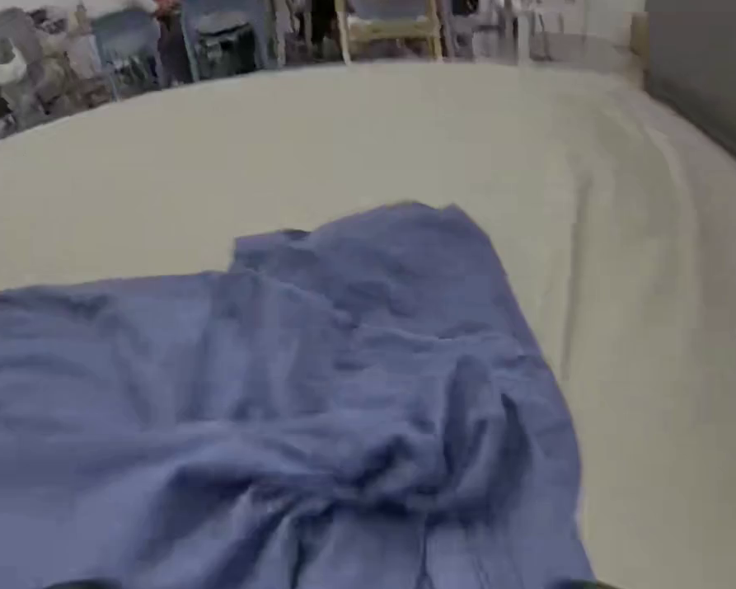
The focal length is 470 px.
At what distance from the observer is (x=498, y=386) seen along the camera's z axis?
0.263 meters

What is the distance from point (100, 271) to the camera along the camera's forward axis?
423 mm

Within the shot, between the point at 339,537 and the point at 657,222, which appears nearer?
the point at 339,537

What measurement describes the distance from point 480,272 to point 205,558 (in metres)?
0.259

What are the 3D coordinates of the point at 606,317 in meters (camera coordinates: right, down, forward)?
(0.179, 0.011, 0.326)

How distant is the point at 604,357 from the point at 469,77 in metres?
0.789

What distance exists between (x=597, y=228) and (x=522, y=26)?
8.723 feet

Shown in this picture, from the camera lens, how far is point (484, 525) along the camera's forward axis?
0.680 feet

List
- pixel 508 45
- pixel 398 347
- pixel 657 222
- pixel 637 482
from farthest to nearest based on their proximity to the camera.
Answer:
pixel 508 45 > pixel 657 222 > pixel 398 347 > pixel 637 482

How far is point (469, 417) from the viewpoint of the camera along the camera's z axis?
0.240m

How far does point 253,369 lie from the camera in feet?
0.964

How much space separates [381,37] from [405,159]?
93.35 inches

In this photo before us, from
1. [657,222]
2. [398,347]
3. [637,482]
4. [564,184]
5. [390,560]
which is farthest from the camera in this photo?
[564,184]

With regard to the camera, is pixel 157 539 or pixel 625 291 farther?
pixel 625 291

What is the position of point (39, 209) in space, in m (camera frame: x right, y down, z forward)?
(-0.480, -0.147, 0.586)

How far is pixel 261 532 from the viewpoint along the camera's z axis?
197 millimetres

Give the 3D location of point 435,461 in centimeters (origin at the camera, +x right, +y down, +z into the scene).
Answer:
(3.4, 7.9, 21.5)

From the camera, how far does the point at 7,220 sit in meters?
0.585

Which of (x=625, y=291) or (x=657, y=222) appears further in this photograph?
(x=657, y=222)

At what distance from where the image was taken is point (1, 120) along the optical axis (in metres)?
4.095

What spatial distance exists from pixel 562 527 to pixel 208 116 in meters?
0.852

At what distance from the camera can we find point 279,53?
3.014 metres

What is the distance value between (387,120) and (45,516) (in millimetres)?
654
